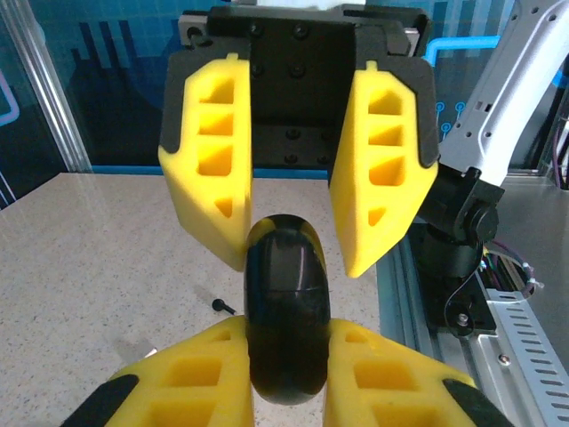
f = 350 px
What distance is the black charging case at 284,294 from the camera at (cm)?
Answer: 7.2 centimetres
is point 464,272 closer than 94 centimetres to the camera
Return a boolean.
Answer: true
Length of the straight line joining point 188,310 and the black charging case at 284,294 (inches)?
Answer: 15.2 inches
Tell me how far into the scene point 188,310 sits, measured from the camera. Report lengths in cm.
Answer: 42.4 centimetres
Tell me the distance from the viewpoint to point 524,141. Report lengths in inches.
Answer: 25.4 inches
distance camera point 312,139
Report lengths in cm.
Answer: 15.8 centimetres
